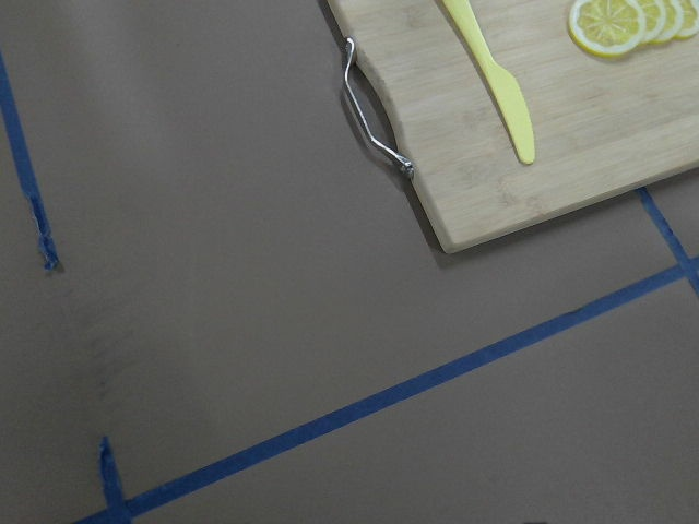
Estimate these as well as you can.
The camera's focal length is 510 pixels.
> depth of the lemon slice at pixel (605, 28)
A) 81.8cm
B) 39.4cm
B
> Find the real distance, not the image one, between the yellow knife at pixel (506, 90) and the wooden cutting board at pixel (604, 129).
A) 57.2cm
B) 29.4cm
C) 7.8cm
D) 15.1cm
C
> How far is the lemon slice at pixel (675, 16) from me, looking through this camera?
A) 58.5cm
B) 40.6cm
B
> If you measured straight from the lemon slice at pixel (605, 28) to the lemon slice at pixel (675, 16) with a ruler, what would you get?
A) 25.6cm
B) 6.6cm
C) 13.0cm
B
